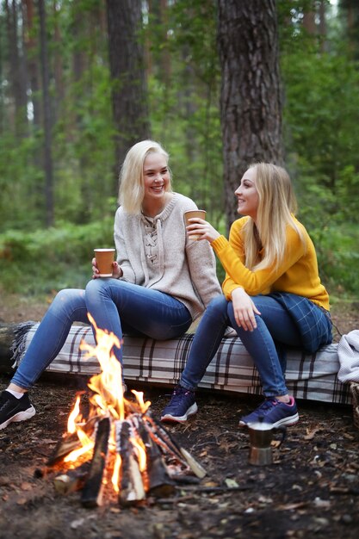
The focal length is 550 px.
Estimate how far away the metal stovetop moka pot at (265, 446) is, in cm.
272.9
